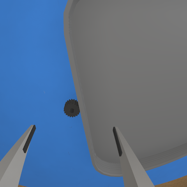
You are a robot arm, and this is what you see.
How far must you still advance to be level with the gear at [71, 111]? ~1.0 in
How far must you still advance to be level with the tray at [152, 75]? ~1.3 in
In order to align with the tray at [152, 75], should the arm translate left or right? Right
